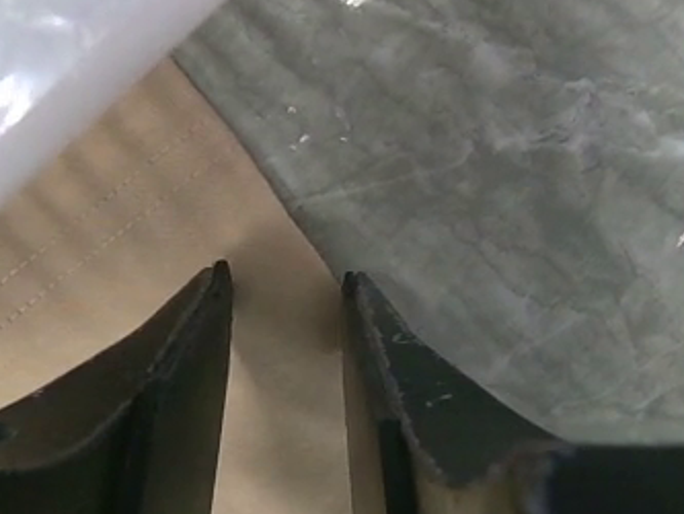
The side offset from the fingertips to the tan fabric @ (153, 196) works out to 1 inch to the left.
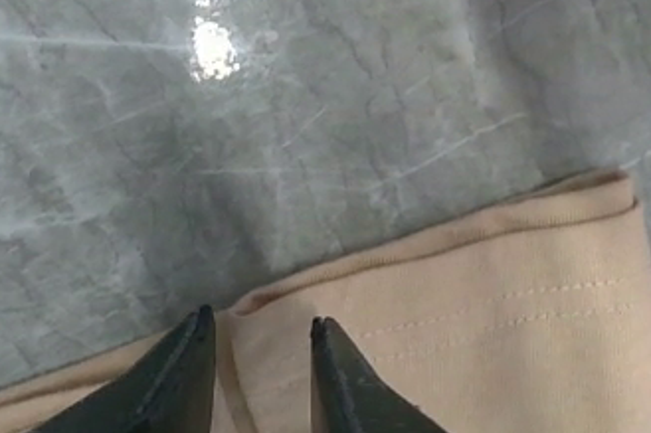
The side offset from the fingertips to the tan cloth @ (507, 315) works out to 2 inches to the right.
